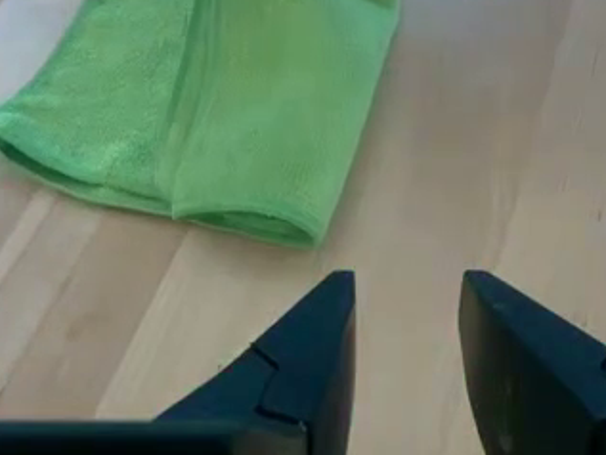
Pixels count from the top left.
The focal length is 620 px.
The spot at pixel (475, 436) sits 22.4 cm from the camera.
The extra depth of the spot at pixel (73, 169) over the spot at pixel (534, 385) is 25.7 cm.
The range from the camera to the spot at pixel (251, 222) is 28.5 cm.
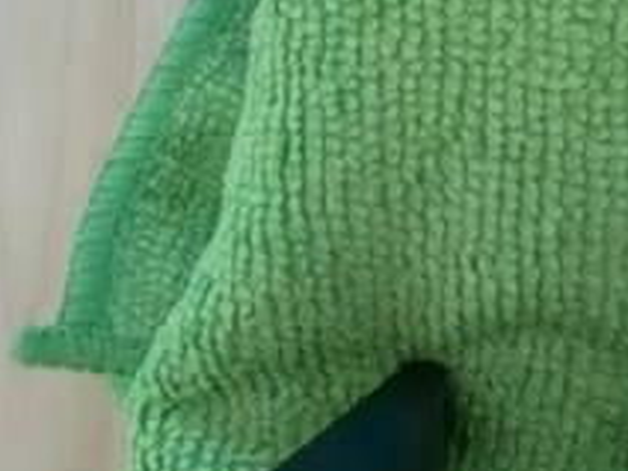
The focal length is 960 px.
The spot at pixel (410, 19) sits 9.3 cm from the camera.
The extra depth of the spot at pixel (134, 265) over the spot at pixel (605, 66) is 2.8 cm.
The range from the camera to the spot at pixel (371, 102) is 9.4 cm.
